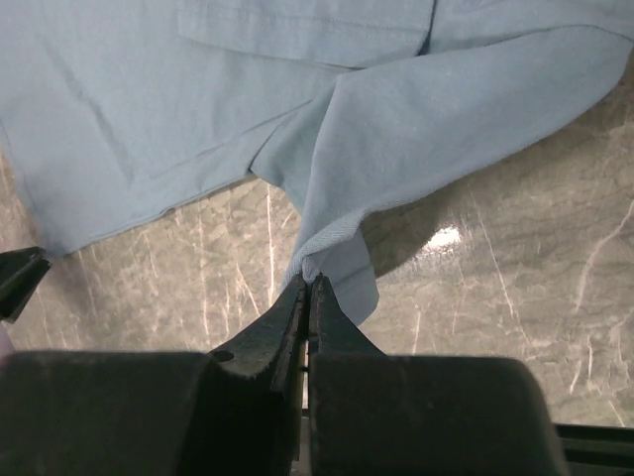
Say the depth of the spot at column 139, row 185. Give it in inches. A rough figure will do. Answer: 15 in
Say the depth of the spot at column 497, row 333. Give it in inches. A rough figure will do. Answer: 10 in
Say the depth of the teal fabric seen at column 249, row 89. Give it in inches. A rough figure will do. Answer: 11 in
